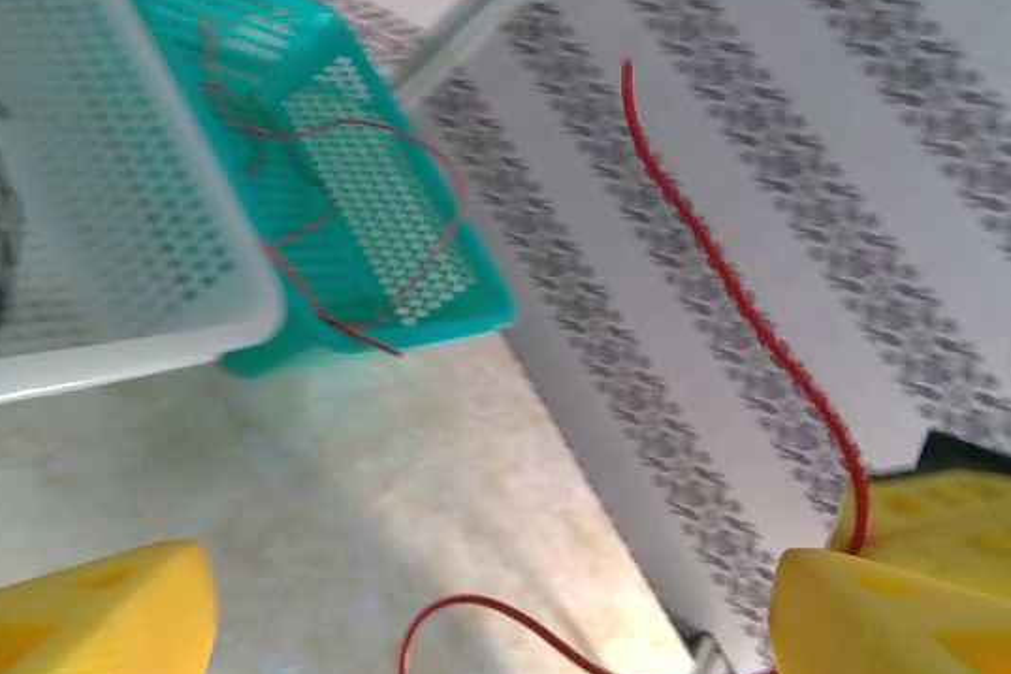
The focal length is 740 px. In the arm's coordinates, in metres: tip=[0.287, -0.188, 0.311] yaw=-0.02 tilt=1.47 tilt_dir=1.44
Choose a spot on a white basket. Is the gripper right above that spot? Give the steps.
White basket: pixel (145, 277)
Spot straight below the gripper: below the image
Offset right in the image ≈ -0.032 m
Offset up in the image ≈ 0.296 m
Image right, in the arm's axes = (cos(yaw), sin(yaw)) = (cos(-0.02), sin(-0.02)) = (1.000, -0.020)
Image up, in the arm's axes = (-sin(yaw), cos(yaw)) = (0.020, 1.000)
Move = offset right × image right + offset up × image up = -0.032 × (1.000, -0.020) + 0.296 × (0.020, 1.000) = (-0.026, 0.297) m
Goal = tip + move = (0.287, -0.188) + (-0.026, 0.297) = (0.261, 0.109) m
Length of the move = √((-0.026)² + 0.297²) = 0.298 m
Lined up (within 0.02 m)? 0.298 ≥ 0.02, so no
